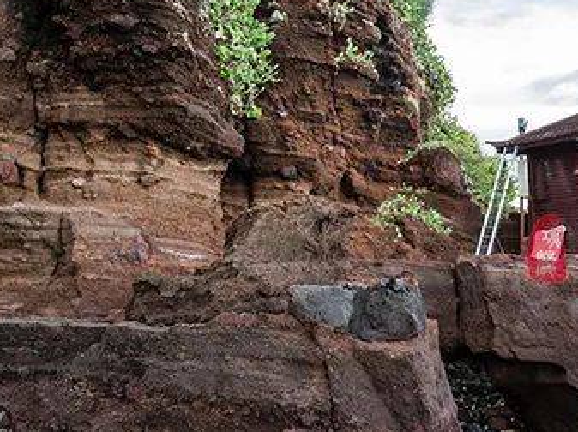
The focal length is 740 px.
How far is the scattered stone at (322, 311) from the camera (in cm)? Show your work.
Opposite edges: (290, 307), (354, 307)
True size ≈ 34.3 cm
Apparent size = 354 − 290 = 64 px
Depth = focal length × true size ÷ apparent size = 740 × 34.3 ÷ 64 = 396.6 cm
